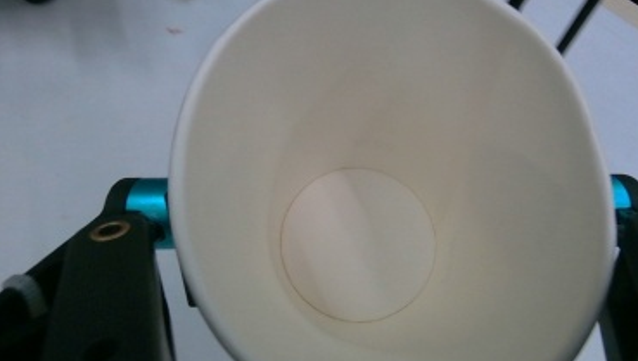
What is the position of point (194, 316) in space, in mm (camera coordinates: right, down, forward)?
(-60, 66, 186)

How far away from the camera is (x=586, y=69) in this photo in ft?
0.914

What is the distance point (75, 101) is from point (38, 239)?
100 millimetres

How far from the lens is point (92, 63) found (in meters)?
0.276

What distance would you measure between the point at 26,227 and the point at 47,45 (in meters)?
0.153

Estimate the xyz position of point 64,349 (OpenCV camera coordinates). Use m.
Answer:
(-0.031, 0.021, 0.048)

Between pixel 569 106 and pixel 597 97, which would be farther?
pixel 597 97

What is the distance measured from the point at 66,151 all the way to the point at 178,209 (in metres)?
0.218

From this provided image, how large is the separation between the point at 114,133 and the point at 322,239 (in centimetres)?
19.1

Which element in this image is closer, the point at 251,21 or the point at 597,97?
the point at 251,21

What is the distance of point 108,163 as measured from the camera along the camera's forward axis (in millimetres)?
232

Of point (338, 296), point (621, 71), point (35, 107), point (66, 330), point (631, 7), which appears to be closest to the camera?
point (66, 330)

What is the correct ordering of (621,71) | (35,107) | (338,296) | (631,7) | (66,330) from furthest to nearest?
(631,7) → (621,71) → (35,107) → (338,296) → (66,330)

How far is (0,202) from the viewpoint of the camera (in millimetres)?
218

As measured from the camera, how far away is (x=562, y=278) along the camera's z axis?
0.218 feet

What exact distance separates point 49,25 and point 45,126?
0.106 meters

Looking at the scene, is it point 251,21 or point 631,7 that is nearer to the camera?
point 251,21

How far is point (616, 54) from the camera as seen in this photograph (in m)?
0.289

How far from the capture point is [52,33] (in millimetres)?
292

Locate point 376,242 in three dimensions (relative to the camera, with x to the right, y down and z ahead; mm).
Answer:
(17, 19, 113)

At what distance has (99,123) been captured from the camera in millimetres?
248

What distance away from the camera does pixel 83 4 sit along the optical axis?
31.1 centimetres

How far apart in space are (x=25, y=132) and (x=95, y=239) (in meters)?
0.230
